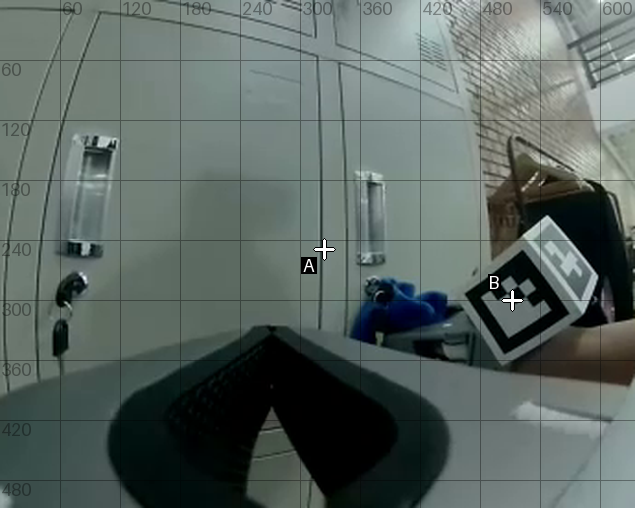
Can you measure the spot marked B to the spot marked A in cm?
17.4
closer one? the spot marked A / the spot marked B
spot marked B
